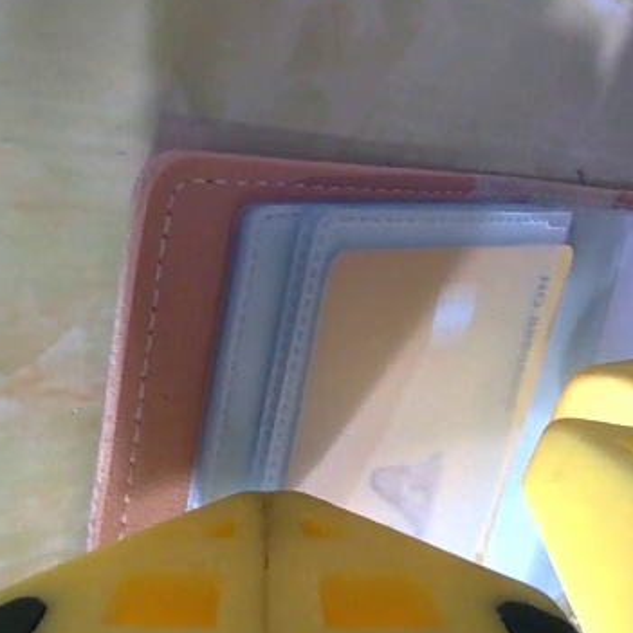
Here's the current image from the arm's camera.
How much farther forward along the approach axis is the yellowish-tan card @ (430,336) than the fingertips (millimeters)?
20mm in the pointing direction.

Q: lateral offset of the yellowish-tan card @ (430,336) from the end effector's fingertips. Use millimeters.
24mm to the right, approximately.

In the eye-in-hand camera, how far vertically is the yellowish-tan card @ (430,336) from the gripper's approach line (millimeters)?
A correction of 10mm up.

